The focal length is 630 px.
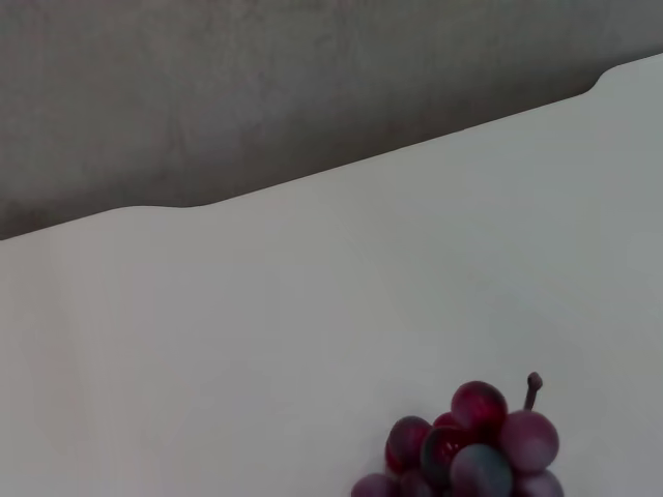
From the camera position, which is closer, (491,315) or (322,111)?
(491,315)

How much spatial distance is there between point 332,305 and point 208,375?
0.241 ft

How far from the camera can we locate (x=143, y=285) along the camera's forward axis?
0.36 m

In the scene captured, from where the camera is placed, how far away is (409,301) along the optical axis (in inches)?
13.14

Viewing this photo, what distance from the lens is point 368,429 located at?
0.28 m

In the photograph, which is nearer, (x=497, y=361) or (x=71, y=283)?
(x=497, y=361)

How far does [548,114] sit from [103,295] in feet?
1.10

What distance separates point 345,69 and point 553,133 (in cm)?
15.6

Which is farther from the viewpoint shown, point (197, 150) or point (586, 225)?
point (197, 150)

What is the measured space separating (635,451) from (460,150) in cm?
23.7

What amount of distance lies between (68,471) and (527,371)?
0.682 ft

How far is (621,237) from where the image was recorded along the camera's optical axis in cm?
36.3

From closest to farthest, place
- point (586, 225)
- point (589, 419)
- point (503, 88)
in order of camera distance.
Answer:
point (589, 419)
point (586, 225)
point (503, 88)

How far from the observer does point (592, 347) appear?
303 millimetres

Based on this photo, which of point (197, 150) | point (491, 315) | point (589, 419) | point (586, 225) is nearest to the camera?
point (589, 419)

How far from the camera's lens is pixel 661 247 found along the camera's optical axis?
35.4 centimetres

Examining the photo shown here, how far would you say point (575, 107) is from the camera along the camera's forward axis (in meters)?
0.47

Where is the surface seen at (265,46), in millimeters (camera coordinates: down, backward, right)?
(-128, -395, -37)

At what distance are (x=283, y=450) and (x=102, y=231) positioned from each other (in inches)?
7.82

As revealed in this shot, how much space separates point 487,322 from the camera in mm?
320

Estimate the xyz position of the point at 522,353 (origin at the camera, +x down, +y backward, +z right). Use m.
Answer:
(0.049, -0.303, 0.095)

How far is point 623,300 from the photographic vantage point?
32.5 cm

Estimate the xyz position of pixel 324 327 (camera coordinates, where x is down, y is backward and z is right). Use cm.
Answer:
(3.9, -32.3, 0.0)
